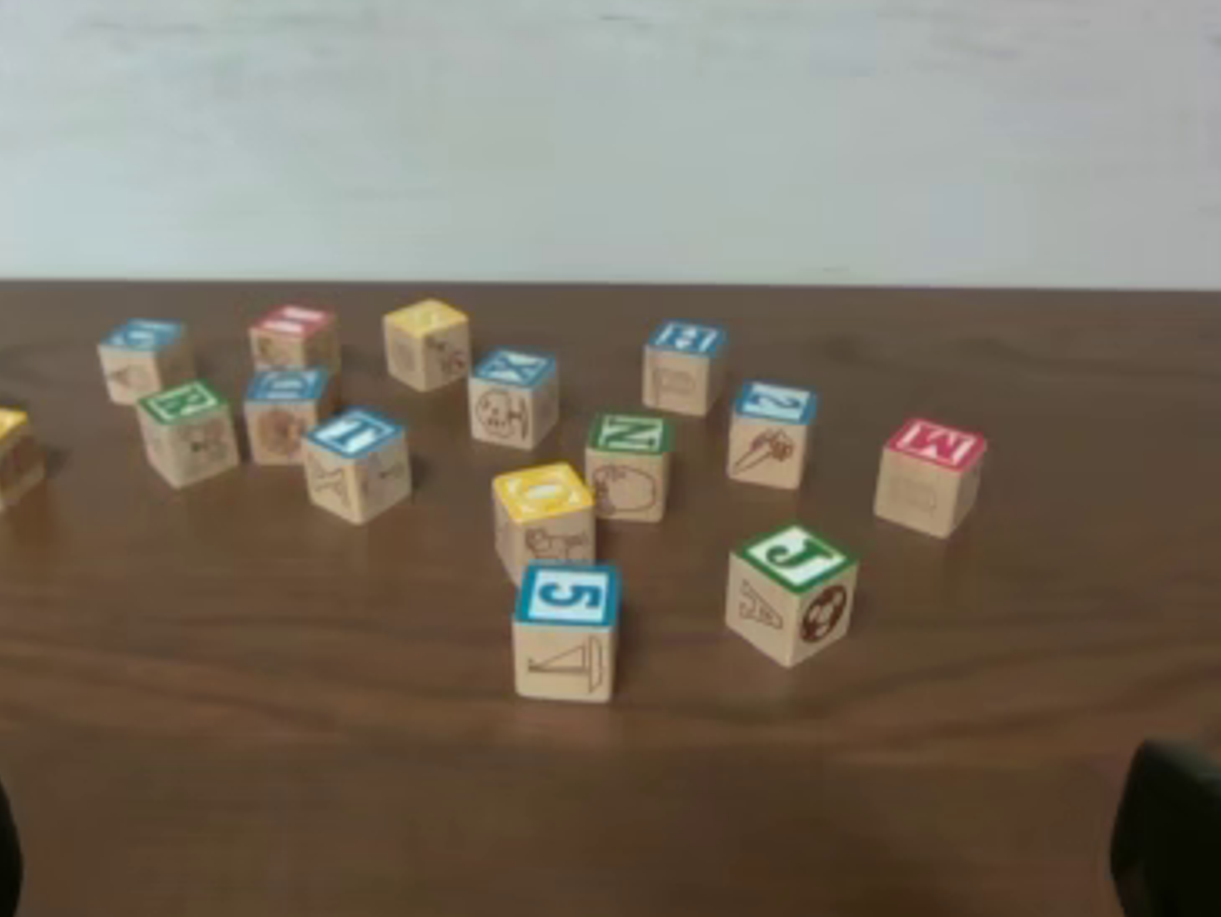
- If we want the block at pixel (791, 577) and the blue-lettered cube at pixel (513, 399) less likely to touch, which way should the block at pixel (791, 577) be nudged sideways in the picture, right or left?
- right
- Suppose the blue-lettered cube at pixel (513, 399) and the block at pixel (791, 577) swapped spots. In the image, which side of the block at pixel (791, 577) would the blue-lettered cube at pixel (513, 399) then be on: left or right?
- right
